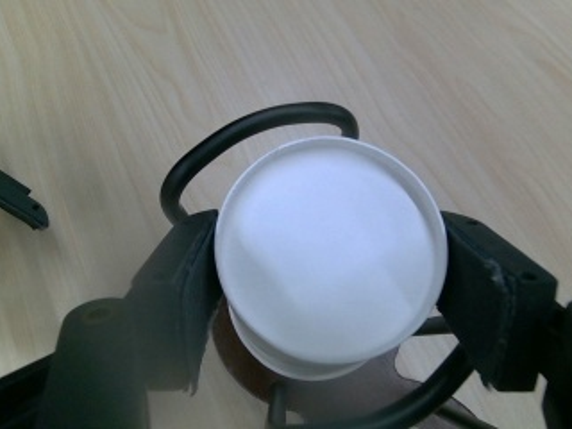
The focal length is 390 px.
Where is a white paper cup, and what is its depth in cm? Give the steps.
Pixel: (331, 236)
Edge pixels: (277, 151), (379, 354)
Span in pixels = sqrt((379 - 277)^2 + (354 - 151)^2) = 227 px
Real span ≈ 4.9 cm
Depth = focal length * real span / span in pixels = 390 * 4.9 / 227 = 8.4 cm
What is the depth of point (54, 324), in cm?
22.4
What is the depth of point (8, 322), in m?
0.225
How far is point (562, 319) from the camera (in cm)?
6.6
